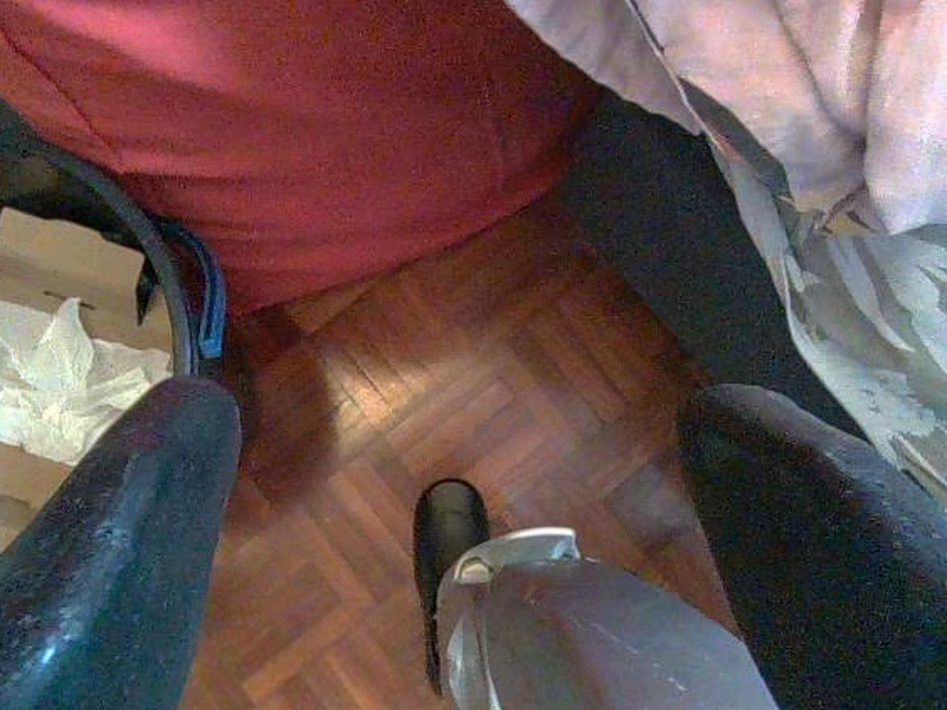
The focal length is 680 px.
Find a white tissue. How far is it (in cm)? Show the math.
Position in the image: (41, 386)
Edges: (20, 447), (77, 300)
Size in pixels = √((77 − 20)² + (447 − 300)²) = 158 px
Actual size ≈ 12.2 cm
Distance from the camera = focal length × actual size ÷ size in pixels = 680 × 12.2 ÷ 158 = 52.5 cm
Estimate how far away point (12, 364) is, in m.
0.512
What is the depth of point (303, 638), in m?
0.630
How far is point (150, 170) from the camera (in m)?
0.399
